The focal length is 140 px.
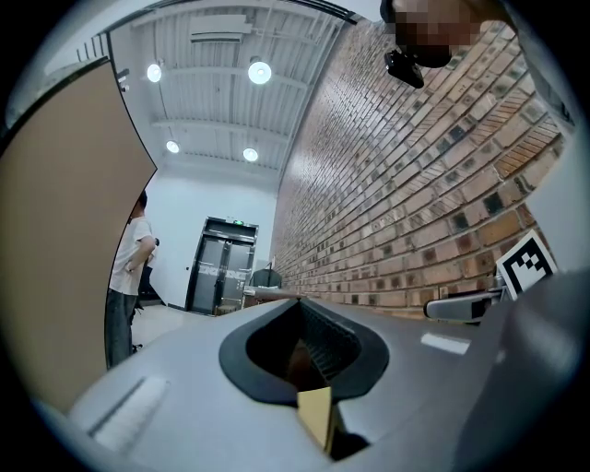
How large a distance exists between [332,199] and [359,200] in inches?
12.66

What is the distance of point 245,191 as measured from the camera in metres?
5.006

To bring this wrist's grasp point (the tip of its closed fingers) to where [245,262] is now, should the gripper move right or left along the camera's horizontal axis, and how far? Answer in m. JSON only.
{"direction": "left", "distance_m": 1.627}

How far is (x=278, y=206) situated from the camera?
430.6 cm

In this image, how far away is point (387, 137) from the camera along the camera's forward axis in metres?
0.508

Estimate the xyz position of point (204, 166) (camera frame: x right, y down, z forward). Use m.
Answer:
(-3.729, -2.751, 4.735)

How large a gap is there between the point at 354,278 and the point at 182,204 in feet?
18.593

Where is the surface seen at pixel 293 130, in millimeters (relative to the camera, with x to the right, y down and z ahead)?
(-71, -3186, 3700)

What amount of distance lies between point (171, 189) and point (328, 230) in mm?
5997

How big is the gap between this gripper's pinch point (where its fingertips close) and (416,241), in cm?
46.0

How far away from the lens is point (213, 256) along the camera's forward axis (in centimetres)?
403.3

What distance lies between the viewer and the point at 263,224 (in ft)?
15.822

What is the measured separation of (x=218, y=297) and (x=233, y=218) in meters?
2.640

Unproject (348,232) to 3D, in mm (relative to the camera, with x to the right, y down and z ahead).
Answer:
(293, -6, 740)

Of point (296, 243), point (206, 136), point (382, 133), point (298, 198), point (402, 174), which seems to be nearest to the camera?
point (402, 174)

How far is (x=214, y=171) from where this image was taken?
190.10 inches

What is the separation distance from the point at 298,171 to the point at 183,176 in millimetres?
4961

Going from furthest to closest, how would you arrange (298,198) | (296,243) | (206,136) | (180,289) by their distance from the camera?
(206,136) > (180,289) > (298,198) > (296,243)

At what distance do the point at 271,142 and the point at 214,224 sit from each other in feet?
11.547

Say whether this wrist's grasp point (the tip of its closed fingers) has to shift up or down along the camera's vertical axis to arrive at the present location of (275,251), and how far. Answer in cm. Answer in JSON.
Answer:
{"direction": "down", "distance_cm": 37.6}

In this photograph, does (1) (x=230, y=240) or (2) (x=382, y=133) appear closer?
(2) (x=382, y=133)

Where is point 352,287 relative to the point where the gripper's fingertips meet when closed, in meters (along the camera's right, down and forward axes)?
(0.268, 0.207, 0.515)

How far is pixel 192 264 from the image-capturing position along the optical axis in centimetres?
367.6

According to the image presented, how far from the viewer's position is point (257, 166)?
550.5 centimetres

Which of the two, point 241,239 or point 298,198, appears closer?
point 298,198

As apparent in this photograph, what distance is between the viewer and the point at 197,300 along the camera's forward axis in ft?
11.374

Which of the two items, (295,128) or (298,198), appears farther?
(295,128)
